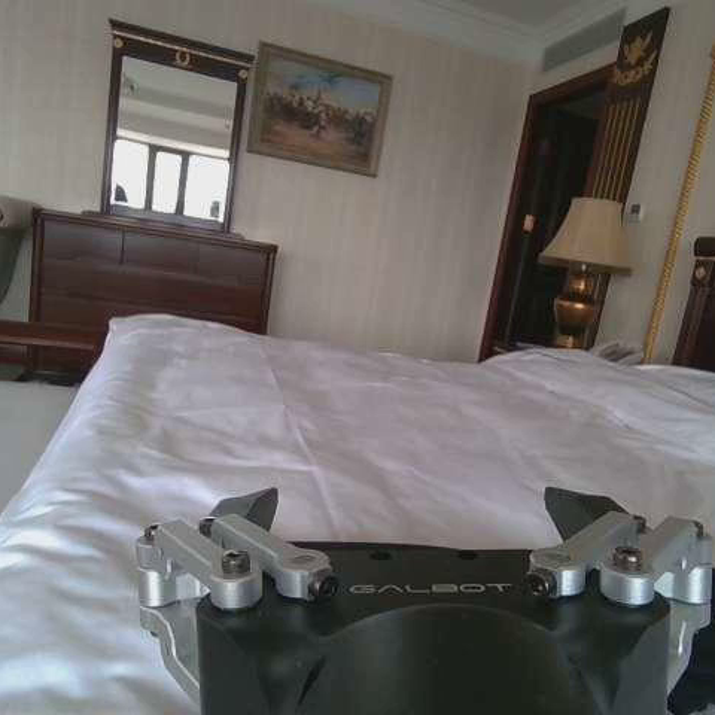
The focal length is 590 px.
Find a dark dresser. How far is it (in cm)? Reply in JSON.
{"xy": [102, 267], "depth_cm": 290.9}
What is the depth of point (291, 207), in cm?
360.5
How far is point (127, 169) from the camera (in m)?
3.24
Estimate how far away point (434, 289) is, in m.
4.00
